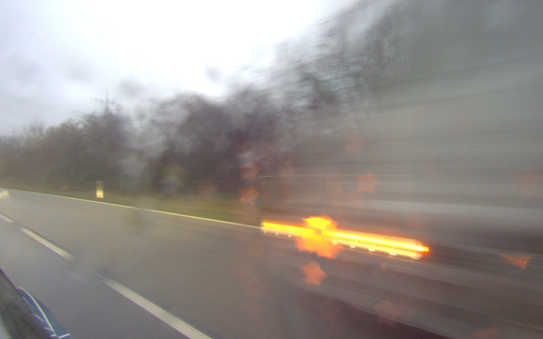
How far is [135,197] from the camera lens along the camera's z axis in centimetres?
1833

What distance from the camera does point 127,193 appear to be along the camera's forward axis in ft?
64.6

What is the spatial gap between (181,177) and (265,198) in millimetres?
8982

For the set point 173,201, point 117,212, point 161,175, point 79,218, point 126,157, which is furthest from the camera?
point 126,157

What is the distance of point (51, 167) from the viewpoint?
36.7 m

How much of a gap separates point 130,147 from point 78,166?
14.0m

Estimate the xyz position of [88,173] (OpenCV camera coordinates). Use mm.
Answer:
(-17246, 342, 26898)

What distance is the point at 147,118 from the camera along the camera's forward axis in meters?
23.1

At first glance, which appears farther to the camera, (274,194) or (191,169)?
(191,169)

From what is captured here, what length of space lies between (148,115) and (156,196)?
8075mm

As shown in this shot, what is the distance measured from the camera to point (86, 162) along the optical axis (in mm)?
31529

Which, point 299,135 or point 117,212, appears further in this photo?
point 299,135

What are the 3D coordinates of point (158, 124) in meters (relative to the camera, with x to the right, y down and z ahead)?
(-8.27, -3.18, 20.86)

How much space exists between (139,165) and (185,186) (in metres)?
6.94

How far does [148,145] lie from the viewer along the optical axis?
22.3m

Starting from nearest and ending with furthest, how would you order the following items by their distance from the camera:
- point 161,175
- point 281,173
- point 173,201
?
point 281,173, point 173,201, point 161,175

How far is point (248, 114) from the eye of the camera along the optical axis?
1491 cm

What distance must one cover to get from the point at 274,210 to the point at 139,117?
16879 mm

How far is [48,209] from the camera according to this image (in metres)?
12.6

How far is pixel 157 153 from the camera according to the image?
21543 mm

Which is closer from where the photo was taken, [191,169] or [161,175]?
[191,169]

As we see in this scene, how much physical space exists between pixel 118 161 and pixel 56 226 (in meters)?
18.1

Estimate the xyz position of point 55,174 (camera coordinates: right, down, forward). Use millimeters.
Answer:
(-26675, 628, 35161)
